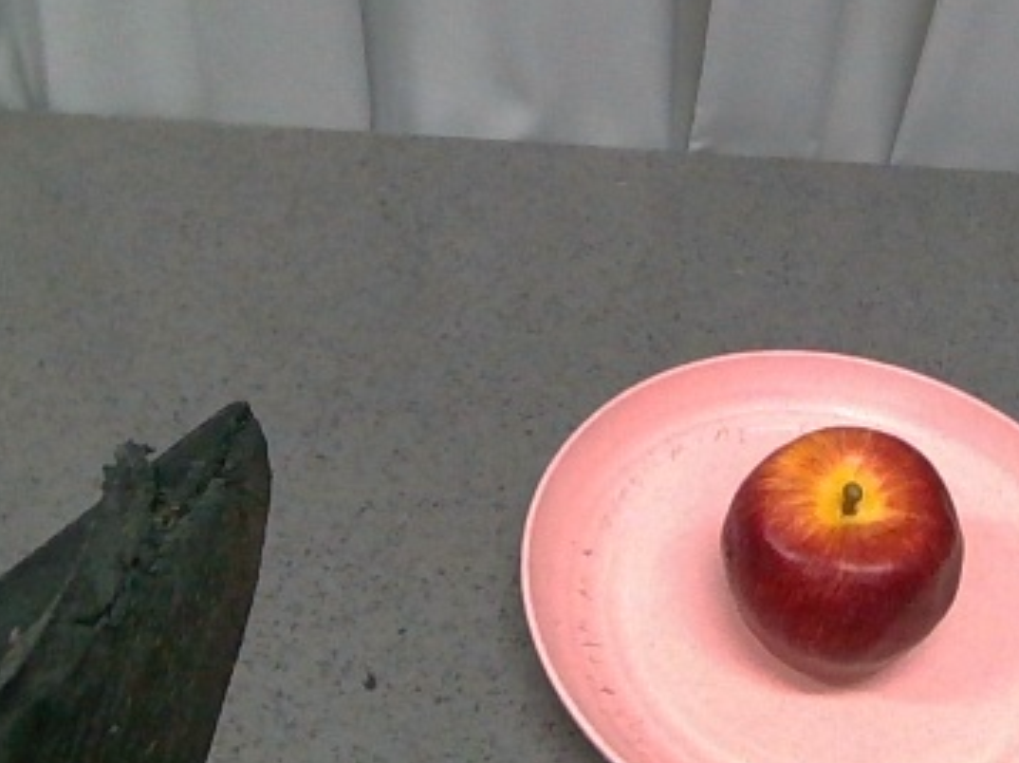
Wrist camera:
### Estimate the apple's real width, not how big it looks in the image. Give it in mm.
80 mm

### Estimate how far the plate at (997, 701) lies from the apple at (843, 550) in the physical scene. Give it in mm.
92 mm

